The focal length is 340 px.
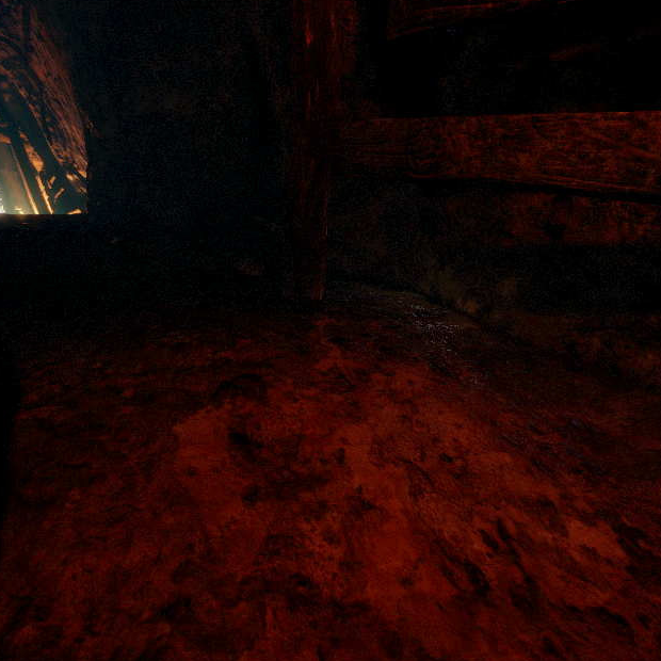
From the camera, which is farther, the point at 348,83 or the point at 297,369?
the point at 348,83

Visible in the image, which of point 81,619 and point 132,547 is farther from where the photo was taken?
point 132,547

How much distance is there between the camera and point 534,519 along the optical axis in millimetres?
987

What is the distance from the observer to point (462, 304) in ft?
7.09

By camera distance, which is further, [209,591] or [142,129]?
[142,129]

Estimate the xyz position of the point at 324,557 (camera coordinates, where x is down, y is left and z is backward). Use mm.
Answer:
(536, 13, -799)

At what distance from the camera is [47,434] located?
3.45 feet

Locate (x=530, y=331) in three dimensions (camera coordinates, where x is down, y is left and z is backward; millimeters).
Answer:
(5, -1048, -1798)

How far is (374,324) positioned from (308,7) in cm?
143

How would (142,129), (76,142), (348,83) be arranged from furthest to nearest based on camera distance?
(76,142) → (142,129) → (348,83)

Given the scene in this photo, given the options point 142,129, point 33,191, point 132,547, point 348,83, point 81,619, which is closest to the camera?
point 81,619

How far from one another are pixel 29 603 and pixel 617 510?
1.55m

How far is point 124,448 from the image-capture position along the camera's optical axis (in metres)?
1.03

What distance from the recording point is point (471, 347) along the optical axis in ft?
5.91

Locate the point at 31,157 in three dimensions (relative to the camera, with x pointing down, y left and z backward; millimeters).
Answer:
(-3815, 6598, -7513)

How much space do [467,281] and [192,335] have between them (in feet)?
5.27

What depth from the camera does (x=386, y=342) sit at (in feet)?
5.36

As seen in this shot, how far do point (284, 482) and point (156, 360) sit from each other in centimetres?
77

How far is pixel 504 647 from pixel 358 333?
1.19 m

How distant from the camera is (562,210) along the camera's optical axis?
1.62 metres

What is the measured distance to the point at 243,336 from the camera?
1.51m

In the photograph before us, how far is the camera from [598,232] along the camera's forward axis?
152cm

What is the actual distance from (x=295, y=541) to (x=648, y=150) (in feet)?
4.89
